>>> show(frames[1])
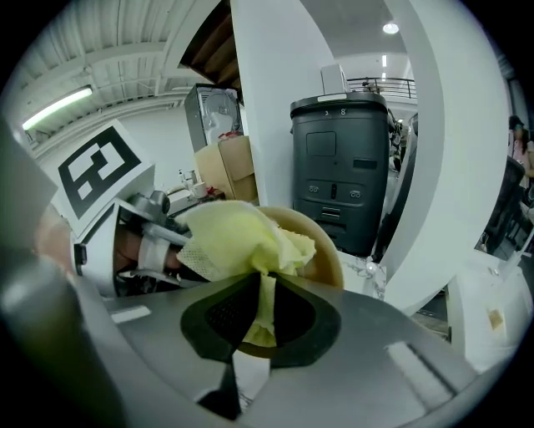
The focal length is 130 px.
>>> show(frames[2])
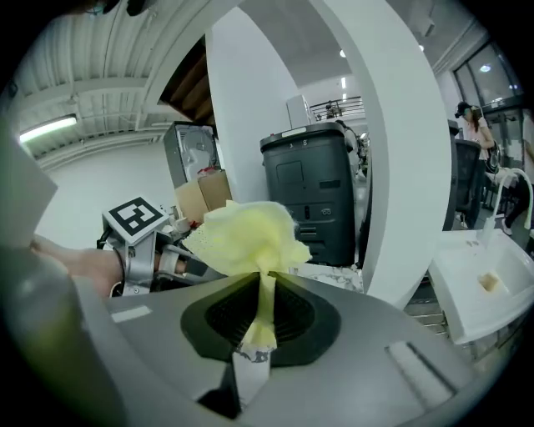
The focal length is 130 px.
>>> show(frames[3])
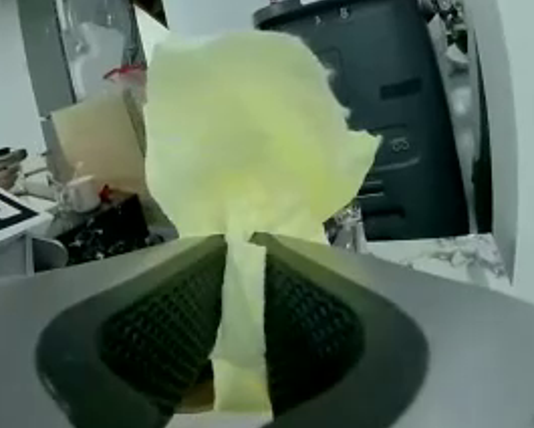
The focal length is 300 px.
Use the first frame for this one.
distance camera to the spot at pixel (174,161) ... 244.1 cm
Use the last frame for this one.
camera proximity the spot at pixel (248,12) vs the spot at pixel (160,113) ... The spot at pixel (160,113)
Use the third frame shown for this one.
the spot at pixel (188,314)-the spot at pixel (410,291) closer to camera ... The spot at pixel (410,291)
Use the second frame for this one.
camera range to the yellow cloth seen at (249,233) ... 11.3 cm
